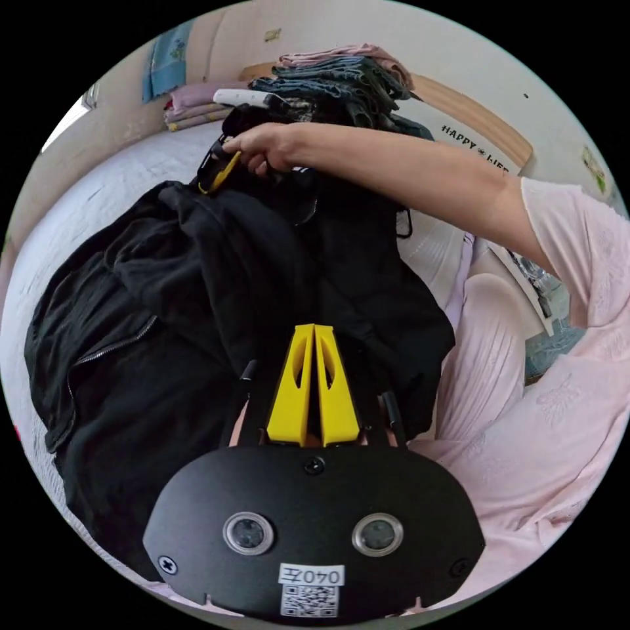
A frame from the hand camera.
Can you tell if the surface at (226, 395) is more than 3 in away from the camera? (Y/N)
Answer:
Y.
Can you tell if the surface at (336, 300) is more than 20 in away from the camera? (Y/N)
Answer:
N.
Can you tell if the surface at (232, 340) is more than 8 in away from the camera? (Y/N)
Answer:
N.
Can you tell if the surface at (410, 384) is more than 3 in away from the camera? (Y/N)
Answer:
Y.
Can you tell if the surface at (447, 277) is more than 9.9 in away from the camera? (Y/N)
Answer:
Y.
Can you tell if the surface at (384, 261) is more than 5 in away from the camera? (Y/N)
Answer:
Y.
